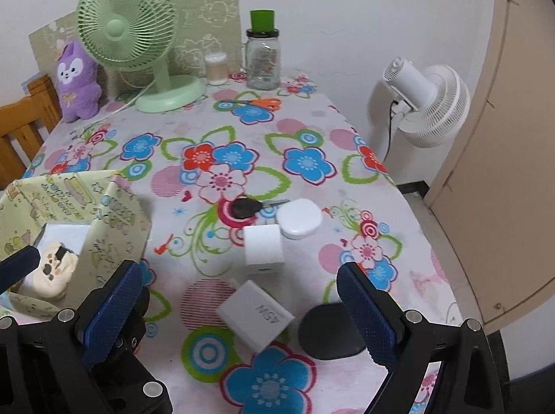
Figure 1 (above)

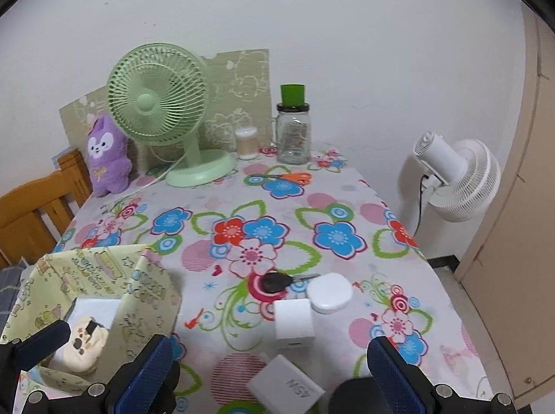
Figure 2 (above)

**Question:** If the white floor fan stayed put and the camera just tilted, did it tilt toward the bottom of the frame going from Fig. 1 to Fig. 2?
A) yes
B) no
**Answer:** B) no

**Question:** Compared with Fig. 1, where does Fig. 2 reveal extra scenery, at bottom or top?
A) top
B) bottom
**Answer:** A) top

